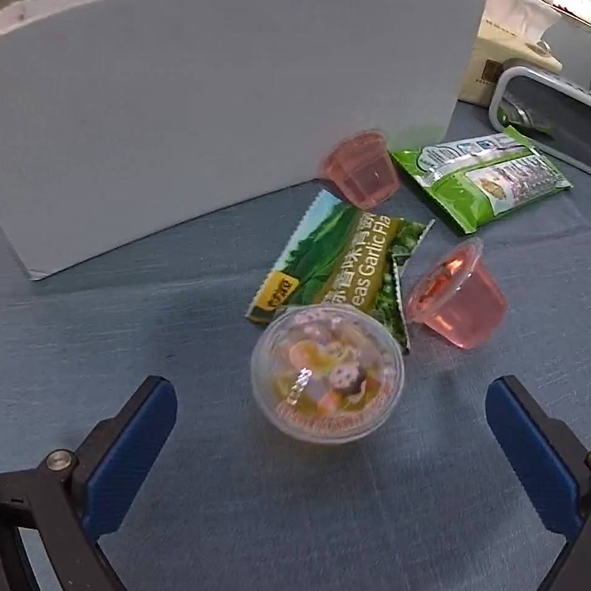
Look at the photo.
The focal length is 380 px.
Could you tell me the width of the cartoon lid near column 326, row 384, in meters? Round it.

0.05 metres

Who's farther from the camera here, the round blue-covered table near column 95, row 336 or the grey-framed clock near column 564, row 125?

The grey-framed clock

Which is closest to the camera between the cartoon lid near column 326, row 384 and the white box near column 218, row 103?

The cartoon lid

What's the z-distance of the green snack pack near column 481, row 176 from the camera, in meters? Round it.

0.22 metres

